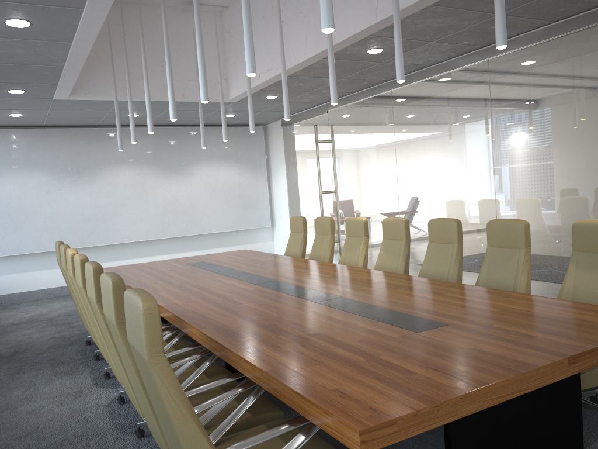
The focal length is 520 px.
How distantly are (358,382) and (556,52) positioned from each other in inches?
207

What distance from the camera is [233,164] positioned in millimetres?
12383

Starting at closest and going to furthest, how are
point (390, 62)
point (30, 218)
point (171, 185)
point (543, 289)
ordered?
point (543, 289)
point (390, 62)
point (30, 218)
point (171, 185)

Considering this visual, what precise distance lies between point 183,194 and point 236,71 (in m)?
3.95

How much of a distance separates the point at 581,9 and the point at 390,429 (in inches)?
212

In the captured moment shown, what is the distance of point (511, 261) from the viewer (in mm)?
4651

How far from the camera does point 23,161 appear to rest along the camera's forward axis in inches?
403

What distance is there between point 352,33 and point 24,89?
4.64 m

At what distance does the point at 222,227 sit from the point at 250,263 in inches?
219

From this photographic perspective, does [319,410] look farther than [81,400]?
No

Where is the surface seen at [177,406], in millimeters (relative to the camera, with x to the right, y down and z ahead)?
(-520, 781, 2224)

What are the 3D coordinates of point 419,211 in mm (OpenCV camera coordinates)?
(1923, -211, 8300)

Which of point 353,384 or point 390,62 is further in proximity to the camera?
point 390,62

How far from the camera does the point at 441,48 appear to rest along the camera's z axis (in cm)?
671

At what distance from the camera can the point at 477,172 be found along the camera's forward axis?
7184mm

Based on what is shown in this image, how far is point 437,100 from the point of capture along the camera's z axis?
7.71 meters

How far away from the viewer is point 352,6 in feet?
18.8

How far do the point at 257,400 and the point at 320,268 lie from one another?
108 inches

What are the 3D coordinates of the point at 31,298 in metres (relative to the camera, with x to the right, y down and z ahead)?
(-5.45, 1.50, 10.53)

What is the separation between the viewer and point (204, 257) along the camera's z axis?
26.2 feet

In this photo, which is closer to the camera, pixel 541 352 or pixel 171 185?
pixel 541 352

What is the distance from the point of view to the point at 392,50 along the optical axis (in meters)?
6.63

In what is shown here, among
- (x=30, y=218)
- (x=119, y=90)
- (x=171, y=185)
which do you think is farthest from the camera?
(x=171, y=185)
